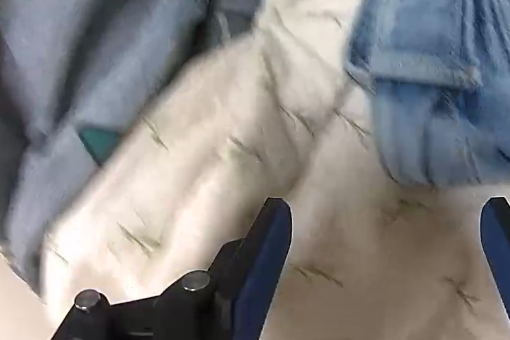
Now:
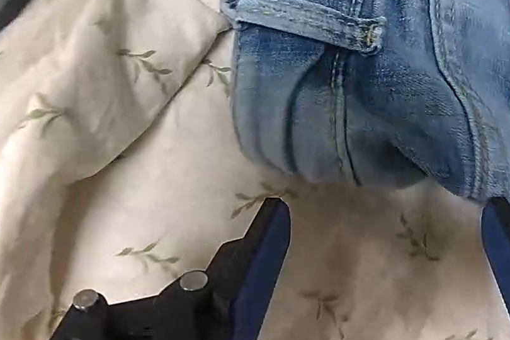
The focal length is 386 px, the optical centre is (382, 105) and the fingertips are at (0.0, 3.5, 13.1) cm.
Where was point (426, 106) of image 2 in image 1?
out of view
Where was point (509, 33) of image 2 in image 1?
out of view
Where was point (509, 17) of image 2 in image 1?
out of view
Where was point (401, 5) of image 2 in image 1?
[486, 49]
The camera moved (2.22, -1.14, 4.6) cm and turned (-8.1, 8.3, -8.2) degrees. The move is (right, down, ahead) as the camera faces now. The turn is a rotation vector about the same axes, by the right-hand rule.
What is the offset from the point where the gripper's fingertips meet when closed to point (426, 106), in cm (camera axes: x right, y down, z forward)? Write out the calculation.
In image 1: out of view, so can't triangulate
Depth by eye ≈ 12.1 cm
Right of the camera = (x − centre x) × depth ÷ focal length = (426 − 382) × 12.1 ÷ 386 = 1.4 cm
Down from the camera = (y − centre y) × depth ÷ focal length = (106 − 105) × 12.1 ÷ 386 = 0.0 cm
From the fingertips = (right, down, depth) − fingertips = (1.4, 0.0, 12.1) − (0.0, 3.5, 13.1) = (1.4, -3.5, -1.0) cm
Between the fingers? no
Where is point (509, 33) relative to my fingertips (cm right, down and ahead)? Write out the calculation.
In image 1: out of view, so can't triangulate
Depth by eye ≈ 15.5 cm
Right of the camera ≈ 5.3 cm
Down from the camera ≈ -3.1 cm
From the fingertips = (right, down, depth) − fingertips = (5.3, -3.1, 15.5) − (0.0, 3.5, 13.1) = (5.3, -6.6, 2.4) cm
Between the fingers? no
